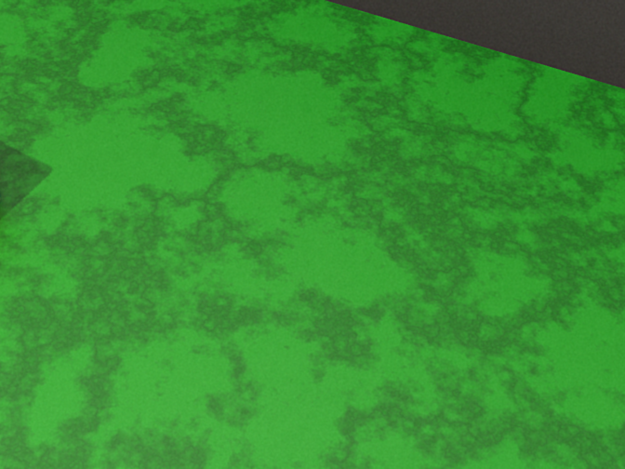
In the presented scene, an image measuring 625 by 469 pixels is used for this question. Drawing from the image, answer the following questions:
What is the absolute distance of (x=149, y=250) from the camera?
427mm

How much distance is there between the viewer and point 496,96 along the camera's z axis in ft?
1.710

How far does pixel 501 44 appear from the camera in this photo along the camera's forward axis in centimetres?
93.5

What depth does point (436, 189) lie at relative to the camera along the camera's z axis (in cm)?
47.0

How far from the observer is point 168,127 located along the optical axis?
481mm

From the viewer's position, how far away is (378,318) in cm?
41.4

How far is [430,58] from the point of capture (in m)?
0.538

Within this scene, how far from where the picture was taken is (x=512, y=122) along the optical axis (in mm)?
508

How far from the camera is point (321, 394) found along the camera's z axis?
0.386 m
